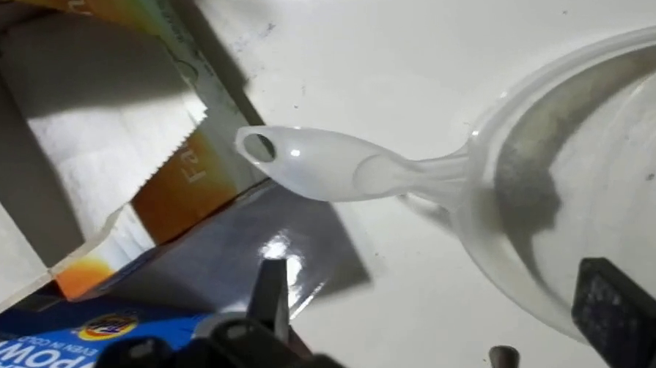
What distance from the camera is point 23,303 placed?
49.6cm

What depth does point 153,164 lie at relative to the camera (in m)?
0.384

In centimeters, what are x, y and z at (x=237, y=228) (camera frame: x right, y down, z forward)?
(-7.2, 3.6, 42.5)

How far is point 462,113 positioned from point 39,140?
0.942ft

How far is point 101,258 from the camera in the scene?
30.5 cm

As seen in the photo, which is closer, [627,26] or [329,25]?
[627,26]

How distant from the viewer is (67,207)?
37.5 cm

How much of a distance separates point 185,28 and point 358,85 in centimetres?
12.5

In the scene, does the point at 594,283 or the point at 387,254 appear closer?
the point at 594,283

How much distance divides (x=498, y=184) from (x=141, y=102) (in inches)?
9.81

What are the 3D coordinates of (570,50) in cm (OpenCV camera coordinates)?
(13.5, -7.4, 30.3)

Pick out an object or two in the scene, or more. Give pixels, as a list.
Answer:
- clear dustpan (638, 156)

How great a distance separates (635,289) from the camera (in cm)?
13.4

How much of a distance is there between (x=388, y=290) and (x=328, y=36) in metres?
0.182

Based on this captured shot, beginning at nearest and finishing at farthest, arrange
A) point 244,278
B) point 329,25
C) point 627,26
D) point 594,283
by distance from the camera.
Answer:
1. point 594,283
2. point 627,26
3. point 329,25
4. point 244,278

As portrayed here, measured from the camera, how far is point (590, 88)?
305 millimetres

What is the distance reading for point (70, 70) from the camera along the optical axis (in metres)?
0.377

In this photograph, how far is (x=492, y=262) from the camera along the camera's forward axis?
34.5cm
